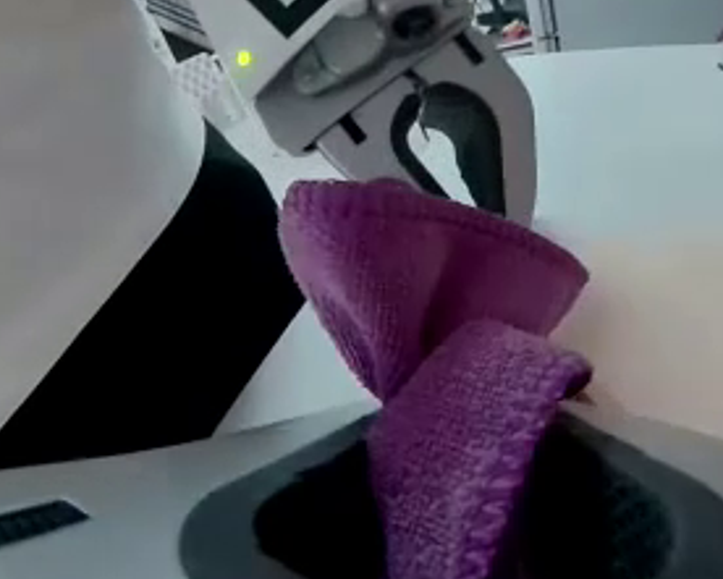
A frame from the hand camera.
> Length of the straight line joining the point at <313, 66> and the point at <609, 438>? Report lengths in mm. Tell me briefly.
Straight-line distance, the point at <313, 66> to the point at <609, 438>: 167 mm.
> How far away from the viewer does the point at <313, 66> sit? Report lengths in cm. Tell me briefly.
The estimated depth of the point at <313, 66> from the camera is 15.3 cm.
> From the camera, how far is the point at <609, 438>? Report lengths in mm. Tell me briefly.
The point at <609, 438> lies at roughly 73 mm from the camera.
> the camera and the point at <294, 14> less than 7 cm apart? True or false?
False.
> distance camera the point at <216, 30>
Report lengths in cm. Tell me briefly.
Along the camera's viewing axis, the point at <216, 30> is 12.6 cm out.
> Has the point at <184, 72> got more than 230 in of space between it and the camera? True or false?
False.
